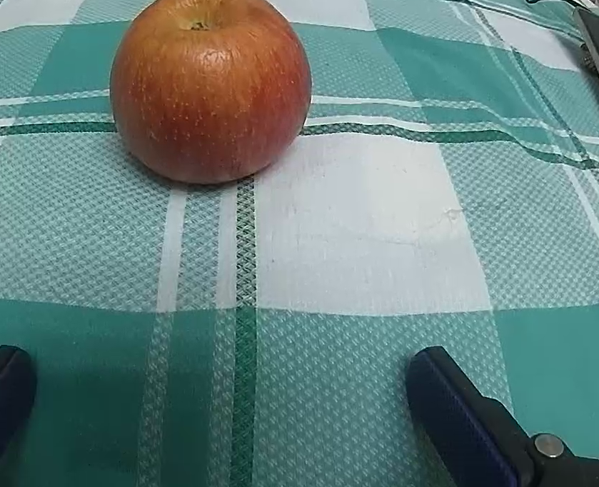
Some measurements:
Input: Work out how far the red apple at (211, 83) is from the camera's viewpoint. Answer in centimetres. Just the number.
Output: 11.3
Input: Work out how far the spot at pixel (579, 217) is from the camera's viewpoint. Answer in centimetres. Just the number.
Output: 16.6
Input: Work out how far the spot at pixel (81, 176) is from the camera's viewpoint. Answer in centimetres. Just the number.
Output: 14.2
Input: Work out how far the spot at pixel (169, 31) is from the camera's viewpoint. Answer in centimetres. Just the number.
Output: 11.3
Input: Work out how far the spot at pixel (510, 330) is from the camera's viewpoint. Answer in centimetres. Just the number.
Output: 13.0
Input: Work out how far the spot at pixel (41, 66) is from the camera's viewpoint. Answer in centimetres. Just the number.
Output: 18.0
